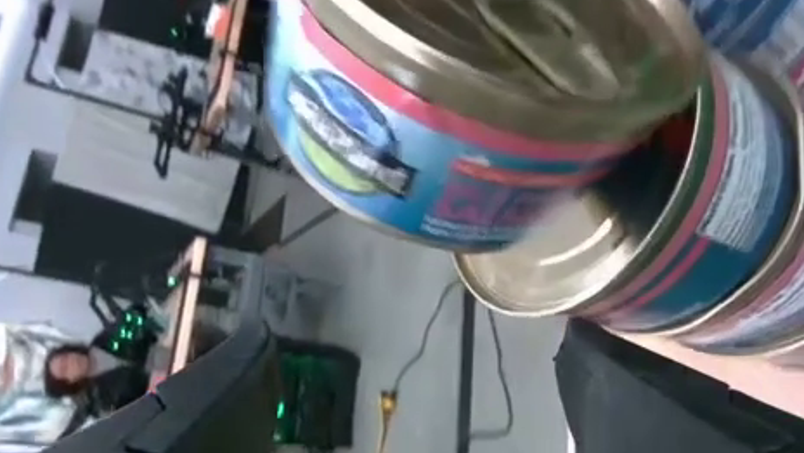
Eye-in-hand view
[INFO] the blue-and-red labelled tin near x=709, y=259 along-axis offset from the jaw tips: 2.5 centimeters
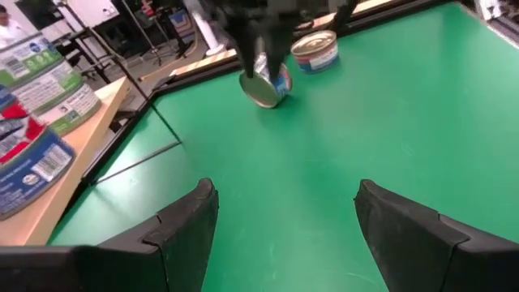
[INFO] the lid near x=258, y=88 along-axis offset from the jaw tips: 34.4 centimeters
